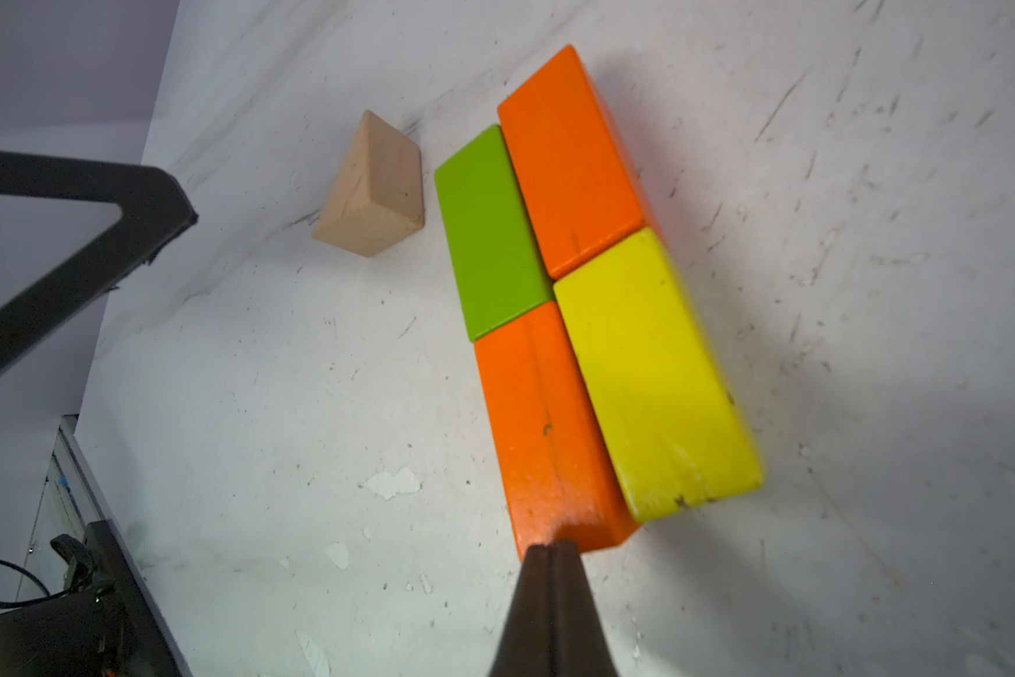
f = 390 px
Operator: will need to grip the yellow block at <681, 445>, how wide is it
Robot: About 0.030 metres.
